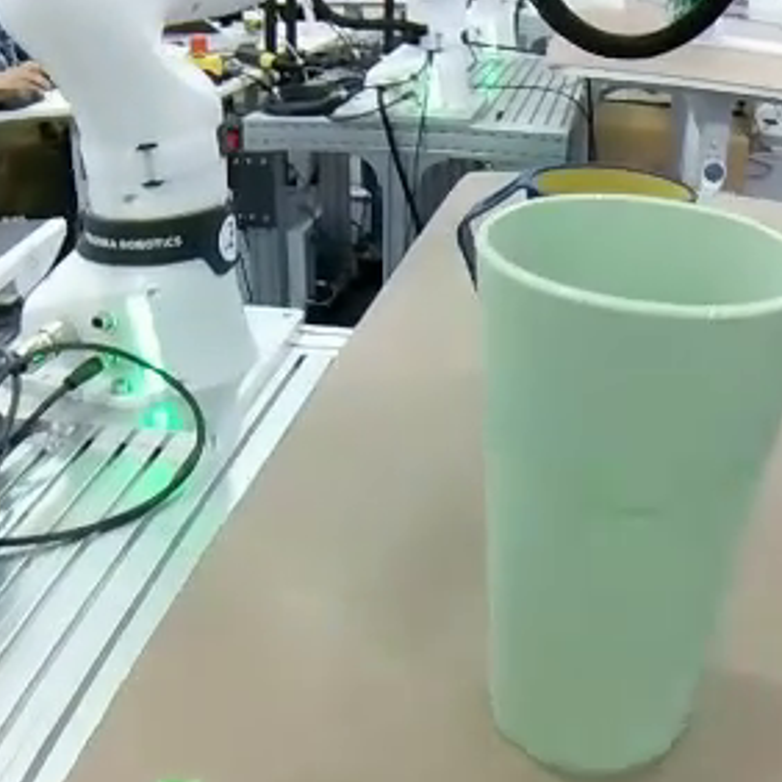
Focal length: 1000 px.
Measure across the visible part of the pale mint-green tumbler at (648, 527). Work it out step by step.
Physical size ≈ 17.3 cm
Endpoints: (648, 201), (648, 761)
Apparent size = 761 − 201 = 560 px
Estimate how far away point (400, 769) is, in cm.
31.1
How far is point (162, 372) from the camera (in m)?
0.733
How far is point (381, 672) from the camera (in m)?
0.346
